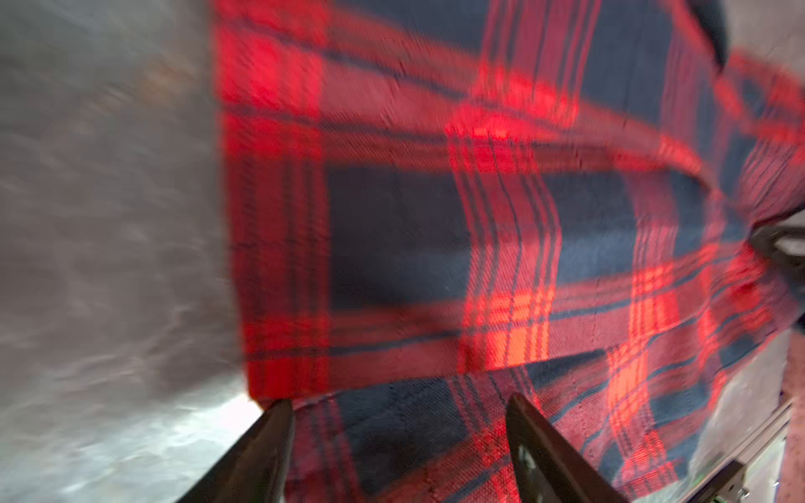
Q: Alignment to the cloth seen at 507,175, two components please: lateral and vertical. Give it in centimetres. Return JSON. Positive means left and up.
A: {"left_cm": -5.0, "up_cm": 5.8}
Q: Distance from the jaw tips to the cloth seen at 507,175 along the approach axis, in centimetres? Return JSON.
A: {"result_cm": 6.6}
